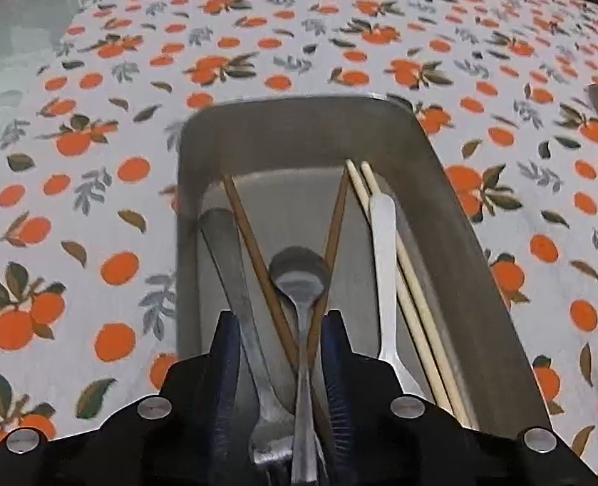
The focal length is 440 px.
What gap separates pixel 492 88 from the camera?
1.116 ft

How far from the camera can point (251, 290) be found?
0.695 feet

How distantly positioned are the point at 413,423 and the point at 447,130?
0.265 metres

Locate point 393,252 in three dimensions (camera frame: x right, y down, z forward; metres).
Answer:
(0.049, 0.005, 0.222)

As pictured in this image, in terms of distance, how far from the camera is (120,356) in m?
0.188

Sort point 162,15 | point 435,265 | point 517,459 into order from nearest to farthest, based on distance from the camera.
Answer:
1. point 517,459
2. point 435,265
3. point 162,15

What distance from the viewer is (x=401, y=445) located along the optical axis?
74 mm

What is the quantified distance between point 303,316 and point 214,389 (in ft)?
0.378

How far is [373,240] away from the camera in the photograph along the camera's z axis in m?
0.228

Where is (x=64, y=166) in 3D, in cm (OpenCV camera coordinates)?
(-15.6, -4.9, 25.9)

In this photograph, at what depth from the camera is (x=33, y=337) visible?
0.188 m

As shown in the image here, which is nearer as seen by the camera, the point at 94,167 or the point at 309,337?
the point at 309,337

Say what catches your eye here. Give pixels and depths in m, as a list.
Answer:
- metal tray (445,198): 0.196 m
- metal spoon (299,287): 0.209 m
- white plastic utensil (386,244): 0.225 m

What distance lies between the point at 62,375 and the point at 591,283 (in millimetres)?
295

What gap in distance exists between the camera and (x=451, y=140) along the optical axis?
11.51 inches

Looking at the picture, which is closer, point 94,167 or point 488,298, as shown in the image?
point 488,298

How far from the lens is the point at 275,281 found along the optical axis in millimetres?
210

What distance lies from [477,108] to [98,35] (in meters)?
0.363
